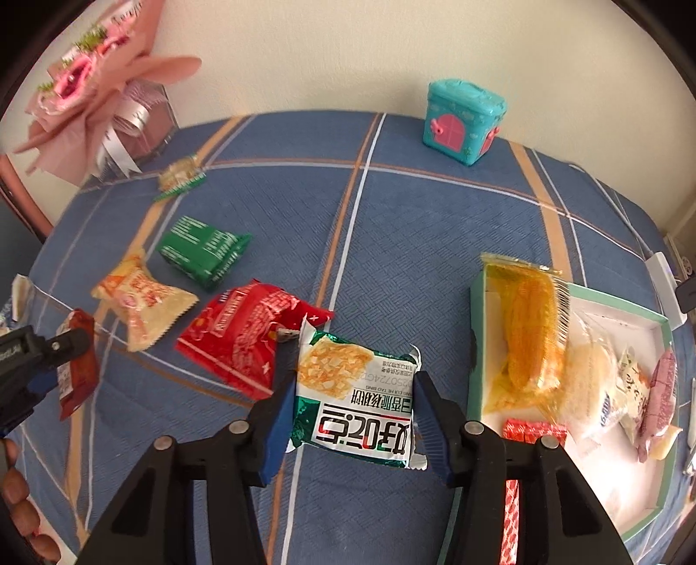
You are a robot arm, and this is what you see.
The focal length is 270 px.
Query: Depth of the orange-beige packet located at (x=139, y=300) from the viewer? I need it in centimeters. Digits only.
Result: 14.3
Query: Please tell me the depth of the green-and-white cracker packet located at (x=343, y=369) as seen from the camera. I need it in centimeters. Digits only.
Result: 11.6
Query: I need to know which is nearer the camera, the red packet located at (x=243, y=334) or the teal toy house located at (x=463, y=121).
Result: red packet
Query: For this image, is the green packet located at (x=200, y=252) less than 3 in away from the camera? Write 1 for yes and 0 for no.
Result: 0
